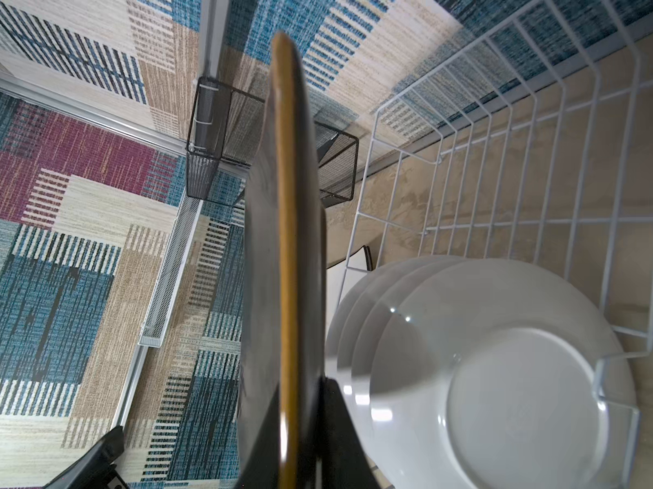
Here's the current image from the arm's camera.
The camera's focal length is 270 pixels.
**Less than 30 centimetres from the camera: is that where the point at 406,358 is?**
Yes

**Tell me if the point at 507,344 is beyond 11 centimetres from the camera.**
Yes

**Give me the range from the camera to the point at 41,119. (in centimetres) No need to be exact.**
~63 centimetres

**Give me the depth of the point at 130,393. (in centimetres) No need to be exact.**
~66 centimetres

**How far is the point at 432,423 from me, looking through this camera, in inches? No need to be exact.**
~8 inches

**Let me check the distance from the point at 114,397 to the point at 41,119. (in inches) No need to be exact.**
~27 inches

